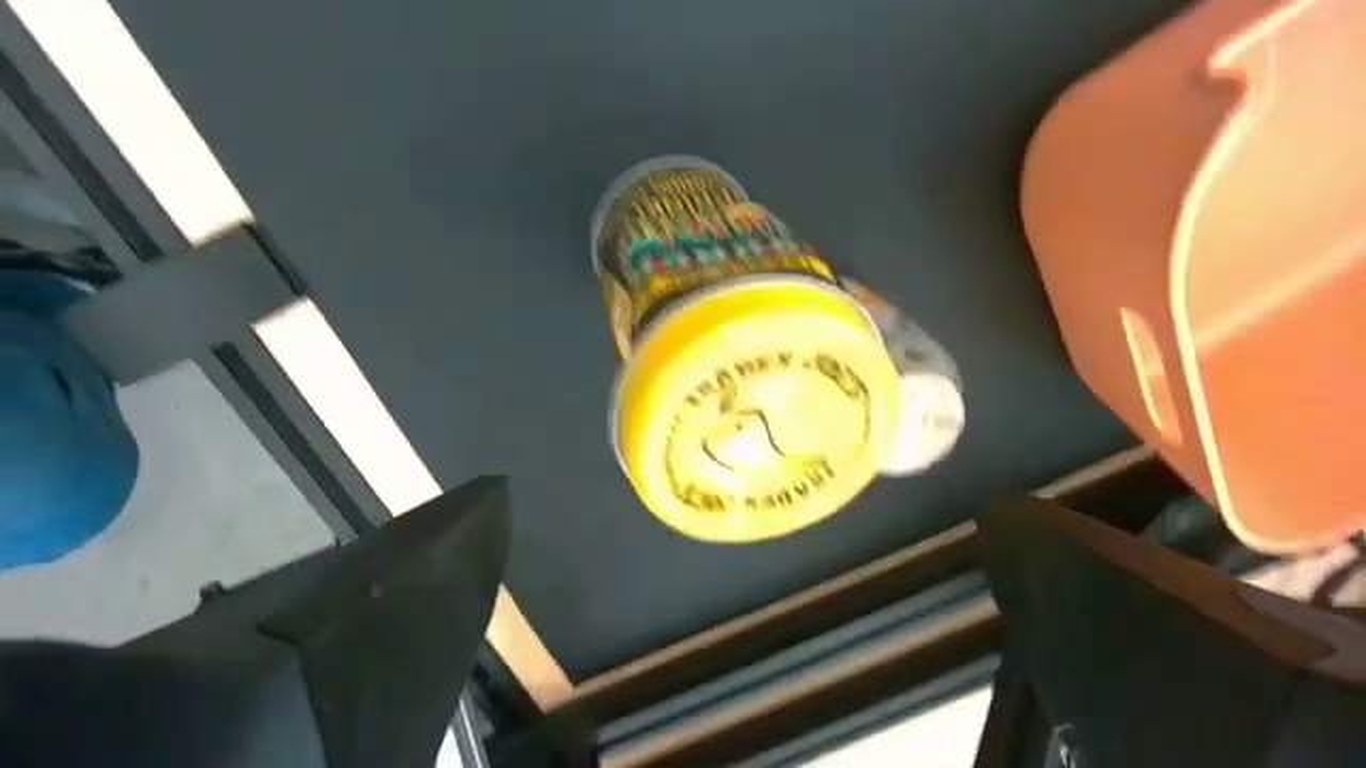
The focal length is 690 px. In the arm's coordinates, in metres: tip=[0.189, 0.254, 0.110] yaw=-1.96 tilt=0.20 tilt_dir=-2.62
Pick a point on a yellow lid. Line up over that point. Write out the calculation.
Yellow lid: at (750, 417)
Where the gripper would land: (735, 463)
Error right in the image ≈ 0.002 m
Error up in the image ≈ 0.008 m
Image right, in the arm's axes = (cos(yaw), sin(yaw)) = (cos(-1.96), sin(-1.96)) = (-0.379, -0.925)
Image up, in the arm's axes = (-sin(yaw), cos(yaw)) = (0.925, -0.379)
Move = error right * image right + error up * image up = 0.002 * (-0.379, -0.925) + 0.008 * (0.925, -0.379) = (0.007, -0.005) m
New position = tip + move = (0.189, 0.254) + (0.007, -0.005) = (0.196, 0.249) m
Distance to move = sqrt(0.007^2 + (-0.005)^2) = 0.009 m
Lined up before the move (within 0.02 m)? 0.009 < 0.02, so yes
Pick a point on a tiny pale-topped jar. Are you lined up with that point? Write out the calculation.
Tiny pale-topped jar: at (923, 417)
Where the gripper would land: (735, 463)
Error right in the image ≈ 0.061 m
Error up in the image ≈ -0.022 m, ignoring height (the point only appears above the landing spot because of the viewpoint)
Image right, in the arm's axes = (cos(yaw), sin(yaw)) = (cos(-1.96), sin(-1.96)) = (-0.379, -0.925)
Image up, in the arm's axes = (-sin(yaw), cos(yaw)) = (0.925, -0.379)
Move = error right * image right + error up * image up = 0.061 * (-0.379, -0.925) + (-0.022) * (0.925, -0.379) = (-0.043, -0.048) m
New position = tip + move = (0.189, 0.254) + (-0.043, -0.048) = (0.146, 0.206) m
Distance to move = sqrt((-0.043)^2 + (-0.048)^2) = 0.064 m
Lined up (within 0.02 m)? 0.064 >= 0.02, so no
